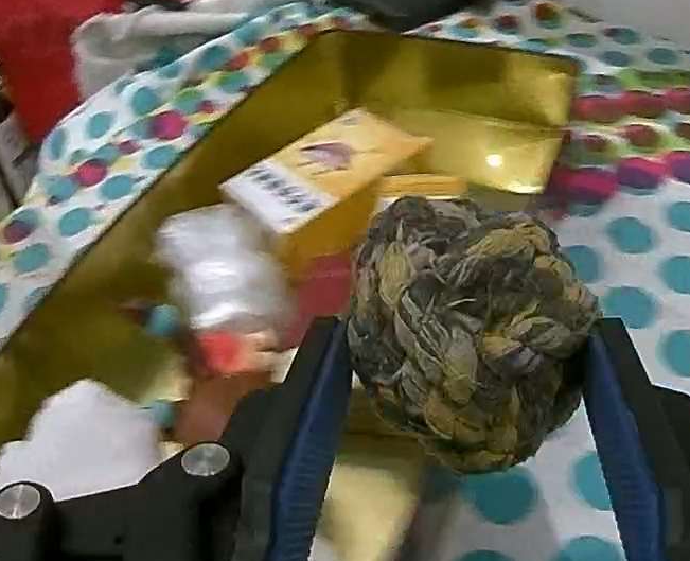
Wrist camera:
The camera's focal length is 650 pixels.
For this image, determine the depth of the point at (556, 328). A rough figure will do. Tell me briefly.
Its depth is about 0.11 metres.

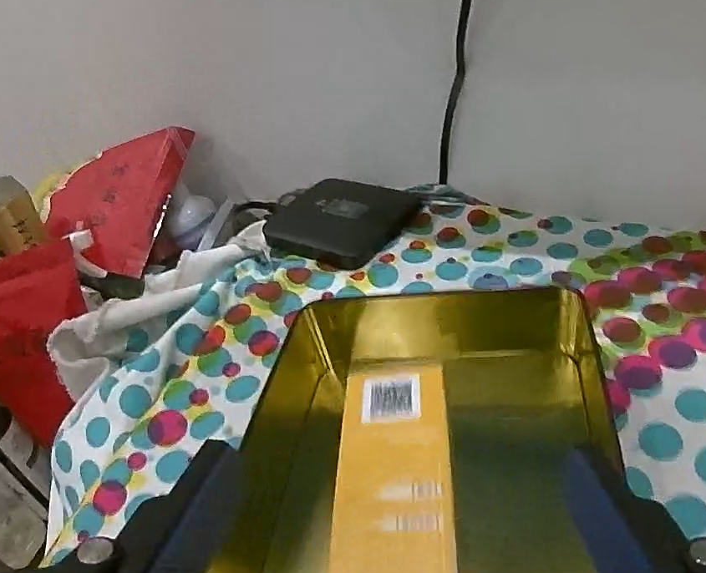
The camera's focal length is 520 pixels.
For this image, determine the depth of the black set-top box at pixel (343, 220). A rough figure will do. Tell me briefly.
Its depth is about 0.42 metres.

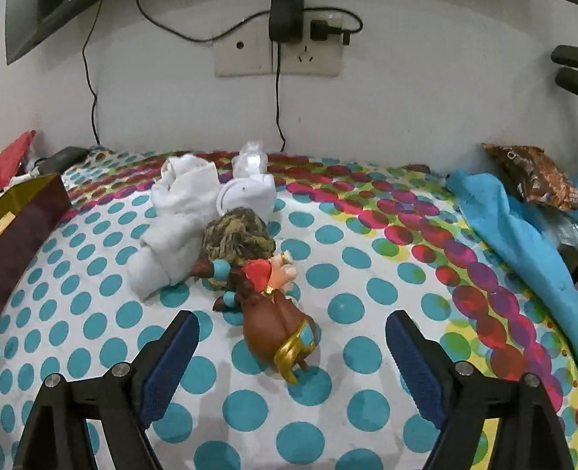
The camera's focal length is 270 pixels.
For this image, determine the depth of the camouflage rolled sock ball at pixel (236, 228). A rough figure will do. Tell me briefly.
Its depth is about 0.16 metres.

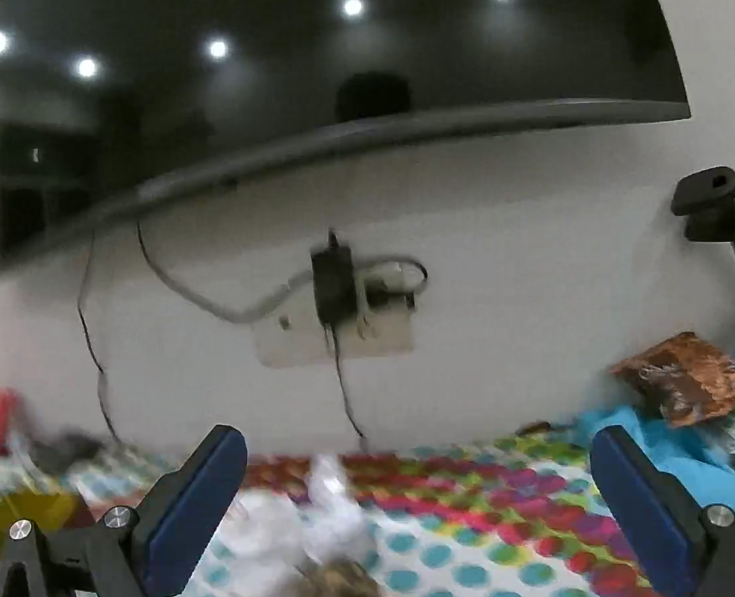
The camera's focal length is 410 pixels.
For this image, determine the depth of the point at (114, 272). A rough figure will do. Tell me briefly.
Its depth is about 0.46 metres.

